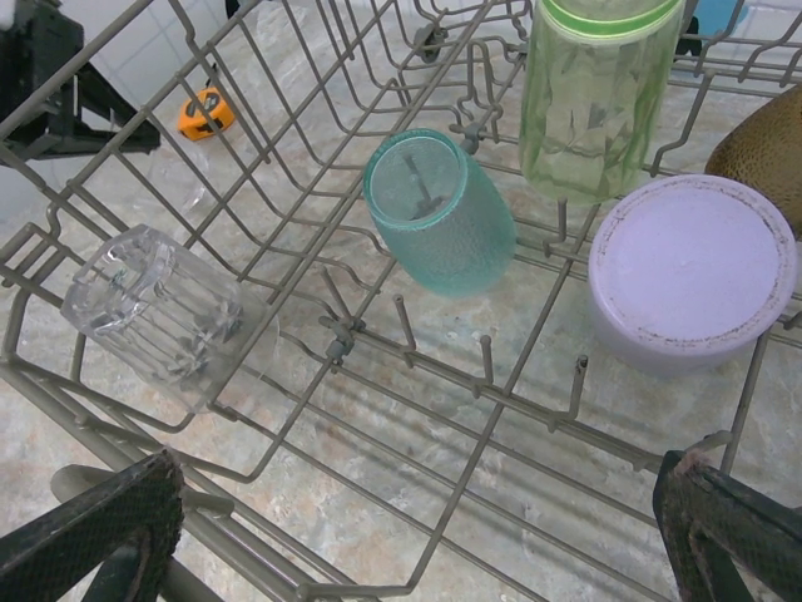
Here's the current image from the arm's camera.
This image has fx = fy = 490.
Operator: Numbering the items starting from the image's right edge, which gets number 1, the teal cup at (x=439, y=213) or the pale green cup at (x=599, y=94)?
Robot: The pale green cup.
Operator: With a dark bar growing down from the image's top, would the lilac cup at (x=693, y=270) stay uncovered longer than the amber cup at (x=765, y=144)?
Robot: Yes.
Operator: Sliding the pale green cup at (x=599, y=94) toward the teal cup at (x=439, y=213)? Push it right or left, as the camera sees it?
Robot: Left.
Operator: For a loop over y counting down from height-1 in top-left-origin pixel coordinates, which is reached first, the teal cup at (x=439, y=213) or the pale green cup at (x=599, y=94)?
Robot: The teal cup.
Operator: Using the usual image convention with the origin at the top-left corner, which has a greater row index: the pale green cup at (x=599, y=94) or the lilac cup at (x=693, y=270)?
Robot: The lilac cup.
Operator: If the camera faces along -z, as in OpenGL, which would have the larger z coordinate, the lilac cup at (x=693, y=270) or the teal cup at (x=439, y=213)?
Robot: The lilac cup.
